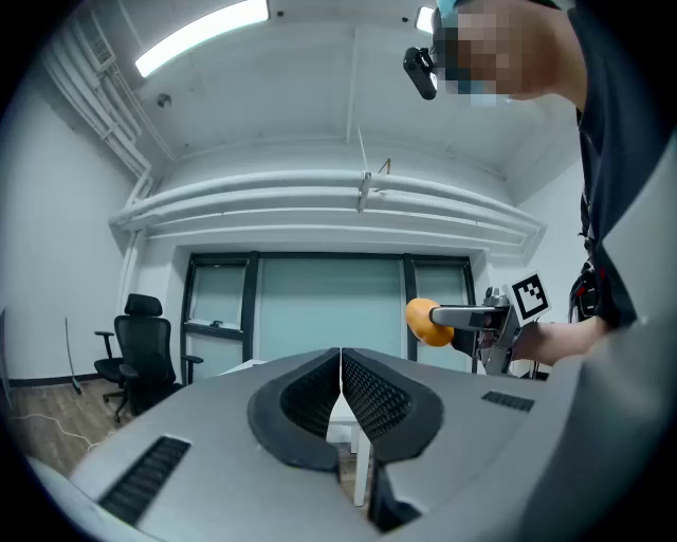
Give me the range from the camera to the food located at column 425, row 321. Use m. Estimated at 0.229 m.
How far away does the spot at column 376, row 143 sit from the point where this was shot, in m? Around 1.737 m.
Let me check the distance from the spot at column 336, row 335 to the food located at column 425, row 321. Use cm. roughly 150.4 cm
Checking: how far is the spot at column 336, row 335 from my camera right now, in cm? Somewhere near 159.8 cm.
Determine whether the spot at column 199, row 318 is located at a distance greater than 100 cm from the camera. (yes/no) yes
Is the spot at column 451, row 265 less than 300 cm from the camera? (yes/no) yes
